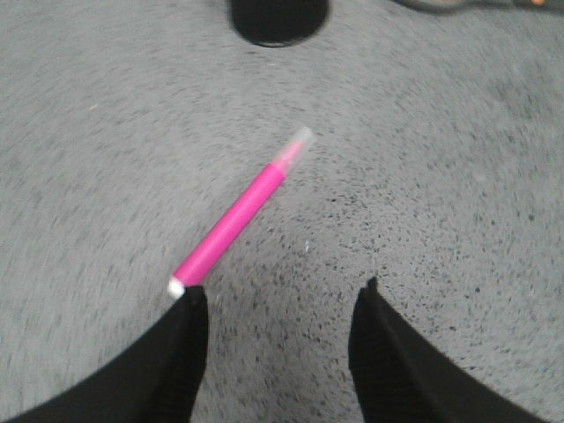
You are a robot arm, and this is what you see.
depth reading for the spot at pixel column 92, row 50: 34.9 cm
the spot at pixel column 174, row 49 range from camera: 34.4 cm
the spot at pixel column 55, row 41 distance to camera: 35.5 cm
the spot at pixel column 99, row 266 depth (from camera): 27.1 cm
